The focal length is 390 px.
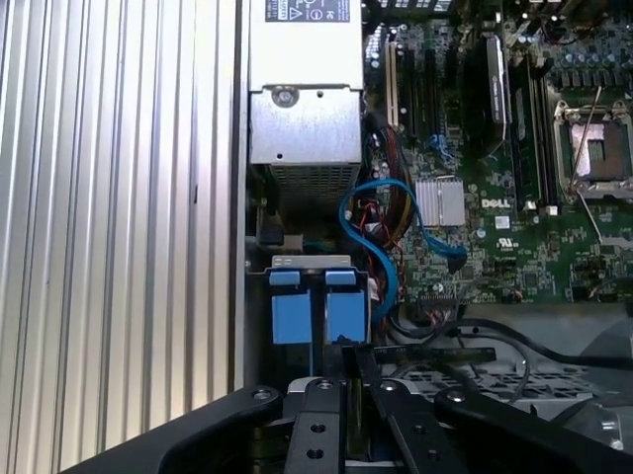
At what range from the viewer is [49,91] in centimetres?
39.0

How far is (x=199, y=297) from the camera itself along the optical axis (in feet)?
1.194

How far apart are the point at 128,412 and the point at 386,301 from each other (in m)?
0.258

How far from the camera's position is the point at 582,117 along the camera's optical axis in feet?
1.215

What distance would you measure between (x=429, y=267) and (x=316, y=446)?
292mm

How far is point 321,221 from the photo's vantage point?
13.83 inches

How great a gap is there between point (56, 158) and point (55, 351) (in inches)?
7.24

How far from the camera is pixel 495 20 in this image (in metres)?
0.316

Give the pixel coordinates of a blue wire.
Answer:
(391, 275)

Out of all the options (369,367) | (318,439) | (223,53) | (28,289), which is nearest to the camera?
(318,439)

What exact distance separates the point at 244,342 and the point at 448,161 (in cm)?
26.0

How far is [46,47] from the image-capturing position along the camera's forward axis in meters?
0.398

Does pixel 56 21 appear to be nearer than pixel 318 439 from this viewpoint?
No

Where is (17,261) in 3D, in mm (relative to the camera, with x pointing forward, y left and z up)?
(364, 281, -18)

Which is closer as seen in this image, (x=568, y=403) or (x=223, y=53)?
(x=568, y=403)

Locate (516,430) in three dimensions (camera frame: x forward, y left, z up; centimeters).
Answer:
(8.5, -4.4, -4.1)

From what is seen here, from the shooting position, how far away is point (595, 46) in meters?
0.379

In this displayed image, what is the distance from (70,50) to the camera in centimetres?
39.7
